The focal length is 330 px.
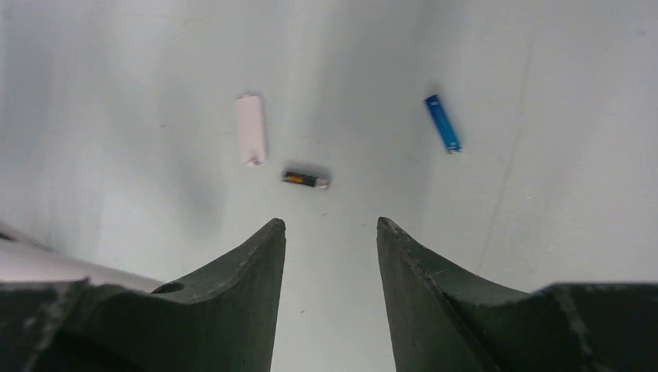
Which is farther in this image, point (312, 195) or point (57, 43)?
point (57, 43)

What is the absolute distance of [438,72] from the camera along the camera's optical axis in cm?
23.4

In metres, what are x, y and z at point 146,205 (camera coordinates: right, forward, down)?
(-0.198, 0.355, 0.020)

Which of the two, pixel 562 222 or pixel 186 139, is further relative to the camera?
pixel 186 139

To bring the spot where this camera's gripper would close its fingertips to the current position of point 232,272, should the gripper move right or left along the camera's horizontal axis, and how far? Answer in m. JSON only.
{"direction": "left", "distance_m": 0.025}

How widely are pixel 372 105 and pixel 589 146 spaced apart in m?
0.14

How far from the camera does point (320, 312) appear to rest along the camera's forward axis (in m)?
0.29

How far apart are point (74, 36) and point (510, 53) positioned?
1.429 feet

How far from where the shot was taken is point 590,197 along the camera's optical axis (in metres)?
0.21

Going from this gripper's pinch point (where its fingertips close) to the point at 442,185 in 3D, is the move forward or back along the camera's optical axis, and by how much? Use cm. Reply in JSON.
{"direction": "forward", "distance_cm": 9.3}

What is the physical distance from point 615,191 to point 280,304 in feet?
0.88

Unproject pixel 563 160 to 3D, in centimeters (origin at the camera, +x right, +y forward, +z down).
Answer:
(14.9, 21.3, -1.8)

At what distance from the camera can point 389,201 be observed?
258 millimetres

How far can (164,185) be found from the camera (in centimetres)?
34.2

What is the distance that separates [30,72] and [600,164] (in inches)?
22.86

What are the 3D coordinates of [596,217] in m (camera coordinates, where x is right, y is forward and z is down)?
(0.168, 0.210, 0.019)

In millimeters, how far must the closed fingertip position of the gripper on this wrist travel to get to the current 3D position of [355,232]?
124

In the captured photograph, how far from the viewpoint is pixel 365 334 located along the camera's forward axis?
0.28 metres

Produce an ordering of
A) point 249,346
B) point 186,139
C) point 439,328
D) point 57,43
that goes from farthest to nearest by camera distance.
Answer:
point 57,43
point 186,139
point 249,346
point 439,328

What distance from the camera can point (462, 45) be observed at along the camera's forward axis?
22.6cm

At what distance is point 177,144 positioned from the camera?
1.078 ft

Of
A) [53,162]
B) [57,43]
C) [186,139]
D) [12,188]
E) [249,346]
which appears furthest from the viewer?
[12,188]

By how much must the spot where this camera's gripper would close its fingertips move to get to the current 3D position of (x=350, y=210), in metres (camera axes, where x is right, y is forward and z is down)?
(0.016, 0.121, 0.001)

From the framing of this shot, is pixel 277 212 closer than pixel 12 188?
Yes

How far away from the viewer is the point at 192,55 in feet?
1.02

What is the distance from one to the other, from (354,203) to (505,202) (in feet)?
0.36

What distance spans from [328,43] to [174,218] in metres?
0.23
